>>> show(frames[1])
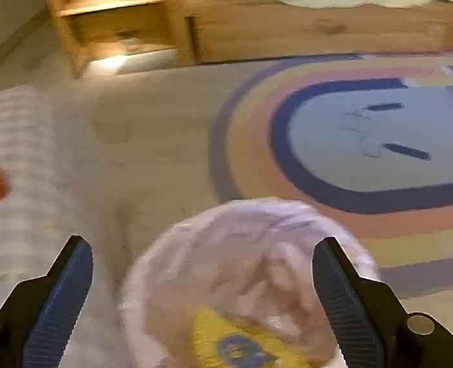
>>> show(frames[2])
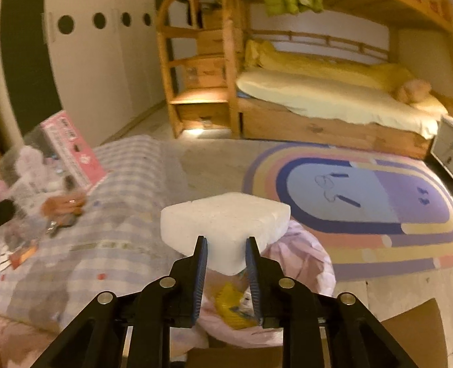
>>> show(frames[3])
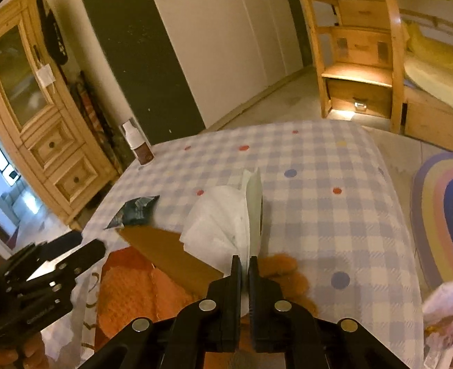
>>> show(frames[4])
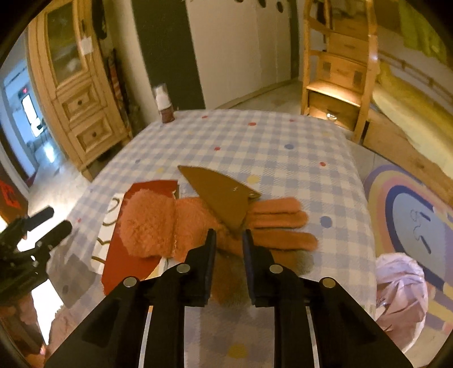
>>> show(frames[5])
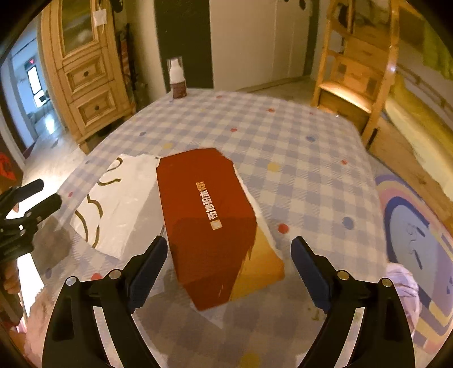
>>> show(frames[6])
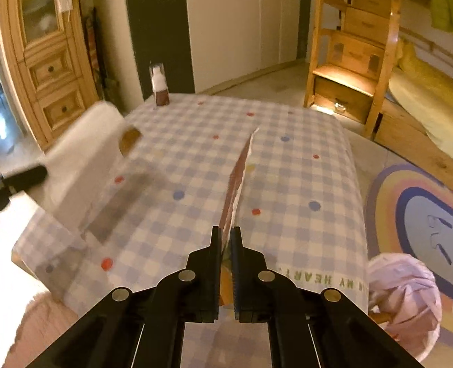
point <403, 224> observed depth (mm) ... 649
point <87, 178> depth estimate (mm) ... 165
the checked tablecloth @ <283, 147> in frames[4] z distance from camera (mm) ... 250
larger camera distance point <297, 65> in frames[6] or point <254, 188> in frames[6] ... point <297, 65> in frames[6]
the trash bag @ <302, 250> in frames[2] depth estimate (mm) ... 387
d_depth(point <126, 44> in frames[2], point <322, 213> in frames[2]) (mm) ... 638
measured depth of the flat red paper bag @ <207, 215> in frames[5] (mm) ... 139
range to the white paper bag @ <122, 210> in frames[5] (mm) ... 152
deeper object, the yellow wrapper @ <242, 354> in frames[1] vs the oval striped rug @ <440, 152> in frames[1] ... oval striped rug
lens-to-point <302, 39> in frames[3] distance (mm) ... 1848
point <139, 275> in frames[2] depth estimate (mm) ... 205
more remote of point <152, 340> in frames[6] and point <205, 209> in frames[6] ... point <205, 209> in frames[6]
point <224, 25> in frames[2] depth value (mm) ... 924
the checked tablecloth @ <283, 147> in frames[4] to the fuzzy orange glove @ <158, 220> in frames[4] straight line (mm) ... 201
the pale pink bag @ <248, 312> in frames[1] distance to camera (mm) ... 556
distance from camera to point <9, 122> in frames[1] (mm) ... 433
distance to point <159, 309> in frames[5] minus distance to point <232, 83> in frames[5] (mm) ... -1093
